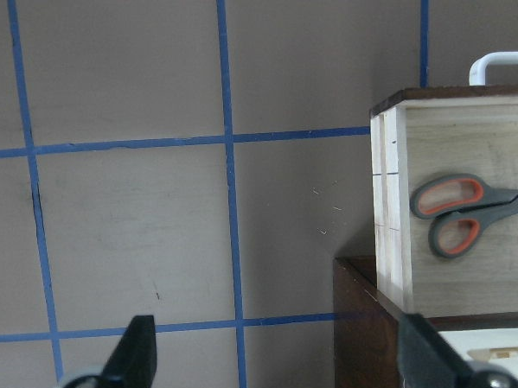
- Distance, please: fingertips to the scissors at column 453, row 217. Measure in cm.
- Looks like 31.2 cm.
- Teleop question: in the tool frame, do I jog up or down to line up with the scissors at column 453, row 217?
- Go up.
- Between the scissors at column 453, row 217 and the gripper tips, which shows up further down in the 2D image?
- The gripper tips are further down in the 2D image.
